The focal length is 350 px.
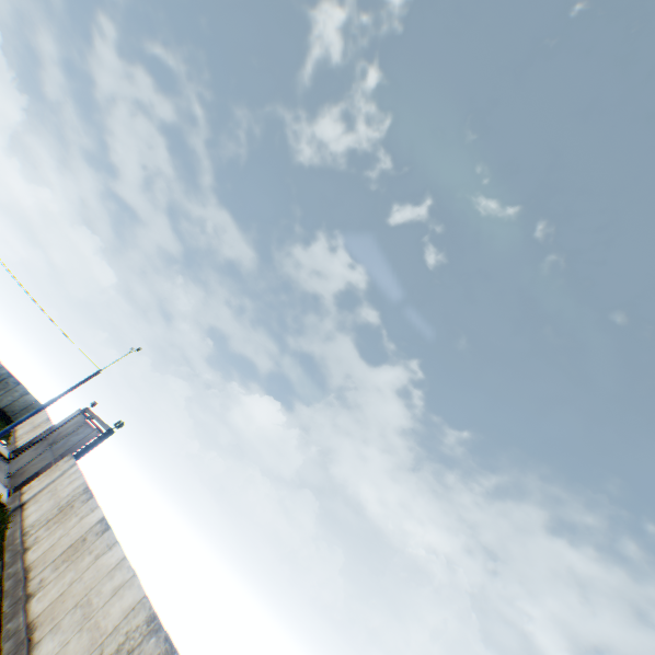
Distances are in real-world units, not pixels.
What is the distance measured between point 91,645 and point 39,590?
4.77 m

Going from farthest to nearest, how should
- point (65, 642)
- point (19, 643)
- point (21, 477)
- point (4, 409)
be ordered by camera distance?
point (4, 409), point (21, 477), point (19, 643), point (65, 642)

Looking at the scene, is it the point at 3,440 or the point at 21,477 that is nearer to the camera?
the point at 21,477

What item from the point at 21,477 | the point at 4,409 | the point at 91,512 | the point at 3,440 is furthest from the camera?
the point at 4,409

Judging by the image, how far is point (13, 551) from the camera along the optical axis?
50.0 ft

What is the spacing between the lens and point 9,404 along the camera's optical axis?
38023mm

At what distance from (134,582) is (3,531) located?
1149 cm

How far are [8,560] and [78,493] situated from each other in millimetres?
3223

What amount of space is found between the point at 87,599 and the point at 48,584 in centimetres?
282

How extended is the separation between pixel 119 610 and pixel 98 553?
356 centimetres

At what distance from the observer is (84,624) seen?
10015 mm

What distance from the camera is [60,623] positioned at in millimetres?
10465

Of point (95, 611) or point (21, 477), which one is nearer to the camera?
point (95, 611)

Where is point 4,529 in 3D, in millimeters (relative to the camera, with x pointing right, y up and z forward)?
(-15334, -9665, 16806)

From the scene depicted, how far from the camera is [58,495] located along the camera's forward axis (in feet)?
59.6

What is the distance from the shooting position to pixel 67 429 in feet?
92.8

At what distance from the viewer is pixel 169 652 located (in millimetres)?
8161

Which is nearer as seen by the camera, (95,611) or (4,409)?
(95,611)

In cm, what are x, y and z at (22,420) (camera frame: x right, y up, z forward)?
(-1713, -526, 1994)

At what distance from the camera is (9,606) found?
40.0ft

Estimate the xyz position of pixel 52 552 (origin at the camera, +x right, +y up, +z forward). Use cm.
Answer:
(-1089, -895, 1393)

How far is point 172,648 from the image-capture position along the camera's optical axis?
820cm

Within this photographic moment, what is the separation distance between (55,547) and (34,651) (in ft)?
16.1
